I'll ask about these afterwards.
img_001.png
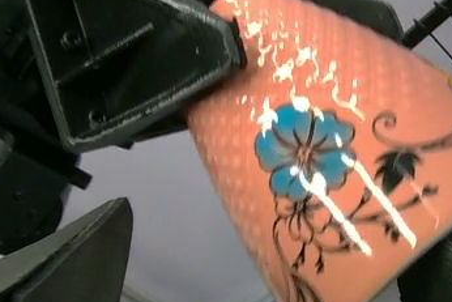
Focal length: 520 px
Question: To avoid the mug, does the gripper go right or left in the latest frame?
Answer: Left.

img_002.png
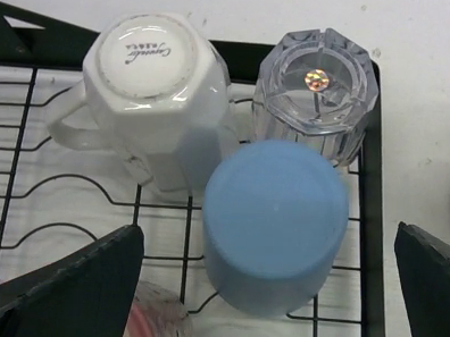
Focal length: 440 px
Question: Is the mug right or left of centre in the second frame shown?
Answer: Left.

